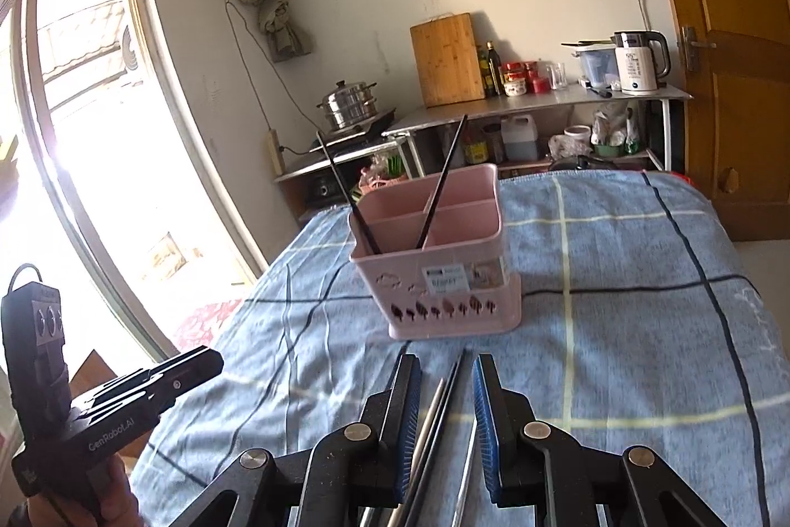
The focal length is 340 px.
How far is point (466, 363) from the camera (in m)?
0.32
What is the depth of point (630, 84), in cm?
93.3
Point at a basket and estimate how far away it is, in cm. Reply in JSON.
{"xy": [456, 286], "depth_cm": 32.2}
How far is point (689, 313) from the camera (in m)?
0.28
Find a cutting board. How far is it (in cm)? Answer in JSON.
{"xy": [444, 44], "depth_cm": 133.8}
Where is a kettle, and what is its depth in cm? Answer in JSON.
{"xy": [635, 57], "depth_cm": 85.3}
